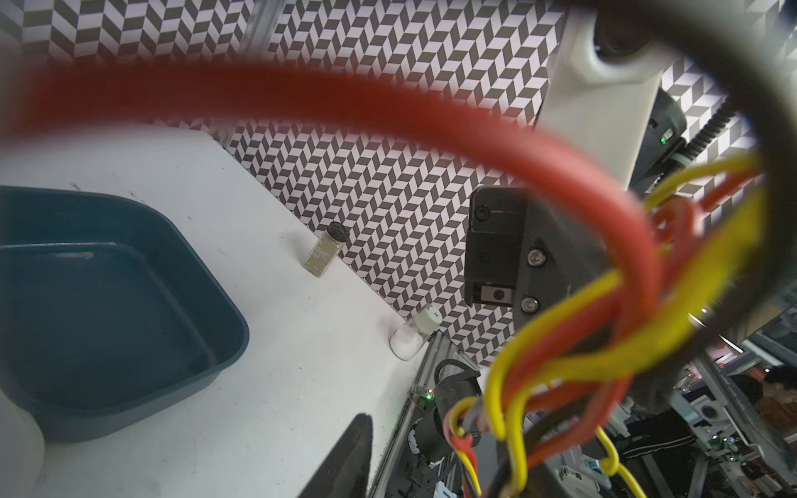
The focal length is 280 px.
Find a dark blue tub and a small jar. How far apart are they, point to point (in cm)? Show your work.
Dark blue tub: at (123, 325), depth ≈ 32.7 cm
Small jar: at (333, 237), depth ≈ 56.4 cm
Difference across the image ≈ 20.7 cm
Depth difference = 56.4 − 32.7 = 23.7 cm
Straight-line distance = √(difference across the image² + depth difference²) = √(20.7² + 23.7²) = 31.5 cm
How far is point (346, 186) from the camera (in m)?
0.691
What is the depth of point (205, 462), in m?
0.289
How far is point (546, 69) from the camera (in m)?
0.529
